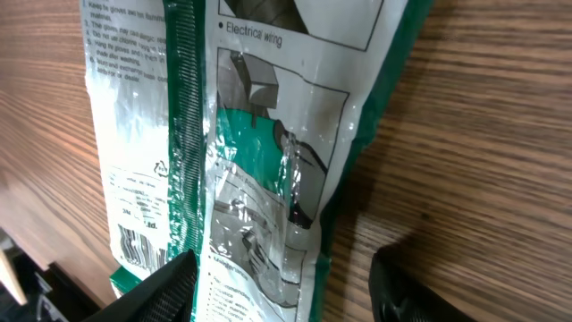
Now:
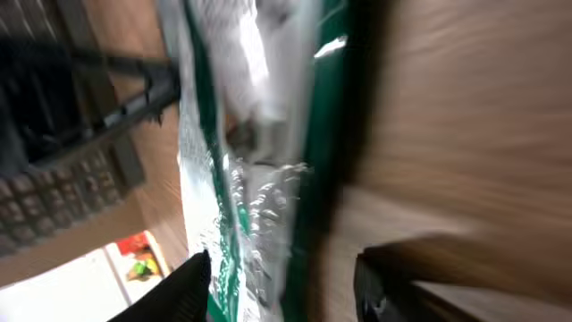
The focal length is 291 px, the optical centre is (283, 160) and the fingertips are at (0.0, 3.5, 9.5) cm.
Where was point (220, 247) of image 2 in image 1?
[168, 205]
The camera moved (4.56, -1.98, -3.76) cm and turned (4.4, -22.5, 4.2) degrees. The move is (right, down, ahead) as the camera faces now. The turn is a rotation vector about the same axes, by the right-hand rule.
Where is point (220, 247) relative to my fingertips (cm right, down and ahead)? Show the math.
Same point in image 1: (168, 205)
Lens distortion: small
Without the rotation = (168, 205) rotated by (-4.4, 22.5, -4.2) degrees = (291, 228)
Shift in x = 291 - 220 = 71 px
Pixels from centre = 291 - 283 = 8 px
Depth = (focal length * move right - pixels from centre * move ahead) / shift = (291 * 4.56 - 8 * (-3.76)) / 71 = (1326.96 - (-30.08)) / 71 = 1357.04 / 71 = 19.1 cm
Right of the camera = (x - centre x) * depth / focal length = (220 - 283) * 19.1 / 291 = -4.1 cm
Down from the camera = (y - centre y) * depth / focal length = (247 - 160) * 19.1 / 291 = 5.7 cm
Offset = (right, down, depth) - fingertips = (-4.1, 5.7, 19.1) - (0.0, 3.5, 9.5) = (-4.1, 2.2, 9.6) cm
Is that point where the fingertips would close? no
